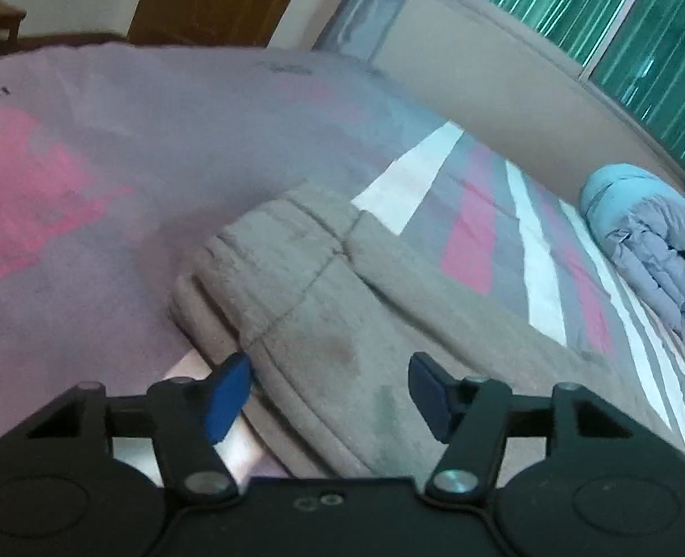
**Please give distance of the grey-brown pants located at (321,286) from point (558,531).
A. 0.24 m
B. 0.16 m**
B.

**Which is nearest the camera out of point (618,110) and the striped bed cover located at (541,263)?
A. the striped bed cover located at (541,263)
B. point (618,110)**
A.

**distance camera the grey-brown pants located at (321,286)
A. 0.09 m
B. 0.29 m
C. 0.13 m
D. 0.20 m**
D.

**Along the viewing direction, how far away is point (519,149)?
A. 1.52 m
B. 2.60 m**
A.

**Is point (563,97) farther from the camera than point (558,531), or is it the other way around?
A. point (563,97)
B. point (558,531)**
A.

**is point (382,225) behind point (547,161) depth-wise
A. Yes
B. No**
B.

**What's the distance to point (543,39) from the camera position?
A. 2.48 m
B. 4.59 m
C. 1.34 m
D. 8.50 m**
C.

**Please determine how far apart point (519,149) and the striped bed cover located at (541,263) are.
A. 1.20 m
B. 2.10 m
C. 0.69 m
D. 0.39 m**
A.

